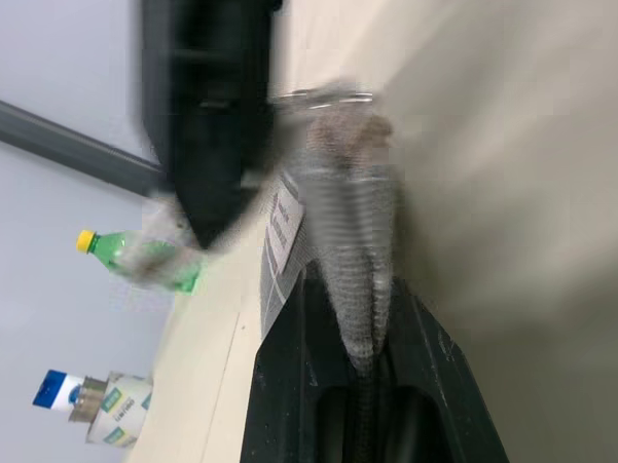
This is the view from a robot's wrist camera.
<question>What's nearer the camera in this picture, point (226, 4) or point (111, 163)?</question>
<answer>point (226, 4)</answer>
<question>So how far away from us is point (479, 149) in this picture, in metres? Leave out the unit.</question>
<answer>0.137</answer>
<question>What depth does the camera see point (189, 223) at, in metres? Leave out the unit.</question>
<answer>0.085</answer>
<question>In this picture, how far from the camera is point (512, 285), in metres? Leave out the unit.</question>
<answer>0.105</answer>
